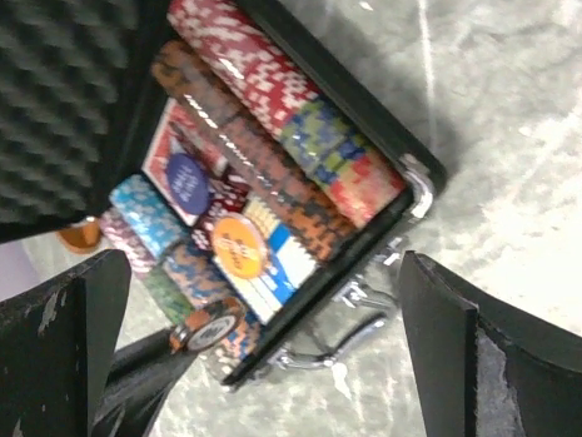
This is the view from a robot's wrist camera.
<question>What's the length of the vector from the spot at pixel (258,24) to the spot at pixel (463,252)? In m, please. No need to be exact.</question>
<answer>Close to 0.17 m.</answer>
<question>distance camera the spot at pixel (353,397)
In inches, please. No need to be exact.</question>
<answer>Depth: 17 in.</answer>
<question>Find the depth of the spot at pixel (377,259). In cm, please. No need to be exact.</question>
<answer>Depth: 31 cm.</answer>
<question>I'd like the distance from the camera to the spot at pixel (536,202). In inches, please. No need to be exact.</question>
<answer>Around 11 in.</answer>
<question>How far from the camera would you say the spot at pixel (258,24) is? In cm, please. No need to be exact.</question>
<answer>Estimated at 30 cm.</answer>
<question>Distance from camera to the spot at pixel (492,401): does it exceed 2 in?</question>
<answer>yes</answer>
